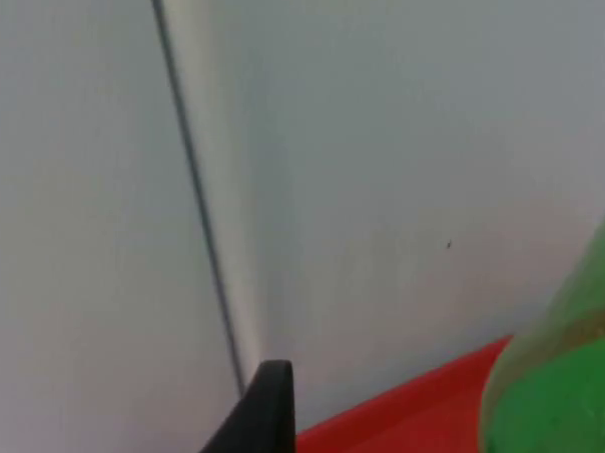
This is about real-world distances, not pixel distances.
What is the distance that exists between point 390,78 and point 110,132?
0.10 meters

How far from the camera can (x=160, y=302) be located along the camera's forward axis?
0.21 m

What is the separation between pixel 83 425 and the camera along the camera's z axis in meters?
0.22

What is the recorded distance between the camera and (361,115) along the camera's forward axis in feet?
0.73

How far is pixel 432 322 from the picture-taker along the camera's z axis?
0.30m

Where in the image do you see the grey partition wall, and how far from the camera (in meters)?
(406,133), 0.238 meters

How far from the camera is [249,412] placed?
9.5cm

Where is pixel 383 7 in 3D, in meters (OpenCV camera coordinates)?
(0.027, -0.075, 0.211)

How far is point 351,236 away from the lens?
0.25 metres

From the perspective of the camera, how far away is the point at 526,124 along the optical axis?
26.8 cm

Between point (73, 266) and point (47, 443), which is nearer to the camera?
point (73, 266)

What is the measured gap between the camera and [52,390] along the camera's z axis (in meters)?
0.20

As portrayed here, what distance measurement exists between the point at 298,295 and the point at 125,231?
76mm

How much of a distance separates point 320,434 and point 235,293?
8.5 centimetres

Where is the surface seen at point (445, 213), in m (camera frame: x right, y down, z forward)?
(0.062, -0.006, 0.268)

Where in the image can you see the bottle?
(566, 383)

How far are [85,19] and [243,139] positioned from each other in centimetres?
5.9

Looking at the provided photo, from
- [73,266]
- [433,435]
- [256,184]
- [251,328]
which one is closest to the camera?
[73,266]
